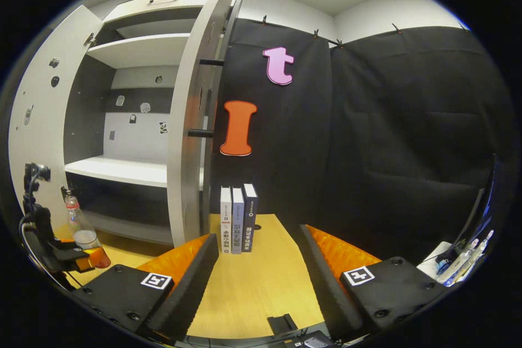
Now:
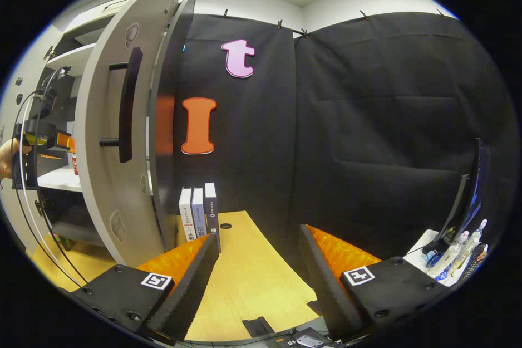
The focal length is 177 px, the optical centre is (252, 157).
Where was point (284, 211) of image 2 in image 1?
[310, 217]
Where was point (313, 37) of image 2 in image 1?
[348, 48]
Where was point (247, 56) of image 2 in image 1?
[286, 64]
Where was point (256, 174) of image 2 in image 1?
[289, 179]
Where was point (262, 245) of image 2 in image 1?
[290, 247]
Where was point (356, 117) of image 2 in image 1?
[387, 130]
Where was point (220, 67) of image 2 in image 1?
[261, 73]
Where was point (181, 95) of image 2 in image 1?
[224, 97]
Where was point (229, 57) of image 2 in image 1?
[269, 64]
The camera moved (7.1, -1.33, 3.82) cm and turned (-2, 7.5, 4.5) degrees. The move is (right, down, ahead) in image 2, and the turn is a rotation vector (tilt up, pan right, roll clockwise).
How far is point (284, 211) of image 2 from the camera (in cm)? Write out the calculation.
In image 1: (310, 217)
Lens distortion: too large to triangulate
Depth ≈ 115.8 cm
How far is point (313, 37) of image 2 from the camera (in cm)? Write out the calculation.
In image 1: (348, 48)
Lens distortion: too large to triangulate
Depth ≈ 92.5 cm
